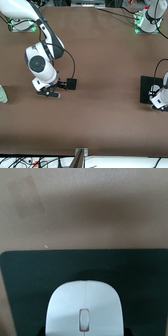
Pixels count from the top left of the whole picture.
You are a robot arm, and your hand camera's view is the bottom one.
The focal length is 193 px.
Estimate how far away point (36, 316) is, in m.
0.198
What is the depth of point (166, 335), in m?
0.202
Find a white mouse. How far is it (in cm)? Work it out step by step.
Pixel: (85, 322)
Edges: (45, 330), (123, 330)
Apparent size = 123 - 45 = 78 px
Real size ≈ 5.7 cm
Depth = focal length * real size / apparent size = 193 * 5.7 / 78 = 14.1 cm
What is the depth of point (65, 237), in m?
0.166
